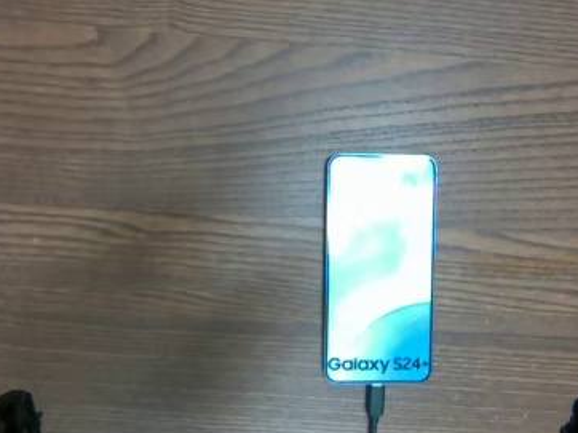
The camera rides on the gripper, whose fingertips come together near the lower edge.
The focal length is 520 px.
you're the gripper. is the phone at (382, 186) less than 30 in from your fingertips? Write 1 for yes and 0 for no.
Answer: 1
